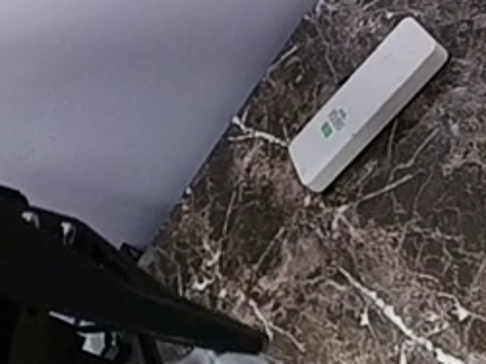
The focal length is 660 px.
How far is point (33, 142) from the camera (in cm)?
62.1
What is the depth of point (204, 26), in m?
0.624
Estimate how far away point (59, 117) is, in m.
0.617
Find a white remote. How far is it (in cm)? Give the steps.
Pixel: (401, 64)
Endpoints: (301, 176), (428, 36)
Size in pixels = √((428 - 301)² + (176 - 36)²) = 189 px
Physical size ≈ 13.4 cm
Depth = focal length · physical size / size in pixels = 660 · 13.4 / 189 = 46.8 cm
